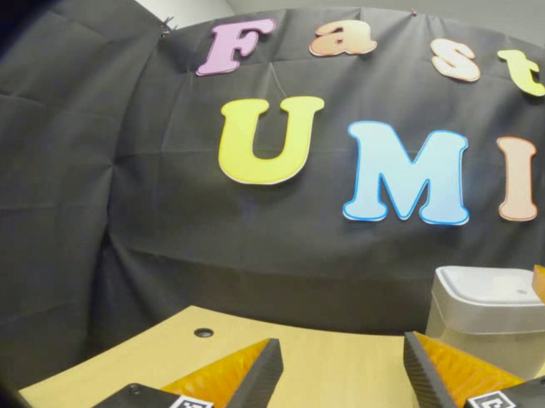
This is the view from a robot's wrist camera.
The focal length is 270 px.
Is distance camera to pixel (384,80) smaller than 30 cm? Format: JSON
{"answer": false}
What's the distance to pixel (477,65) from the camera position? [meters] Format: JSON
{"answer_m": 0.618}
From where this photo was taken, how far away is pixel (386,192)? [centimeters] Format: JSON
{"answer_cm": 68.8}
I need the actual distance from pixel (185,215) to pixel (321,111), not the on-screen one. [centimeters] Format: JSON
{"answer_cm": 57.9}
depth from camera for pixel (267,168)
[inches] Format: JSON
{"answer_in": 31.2}
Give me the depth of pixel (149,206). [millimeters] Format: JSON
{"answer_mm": 934}
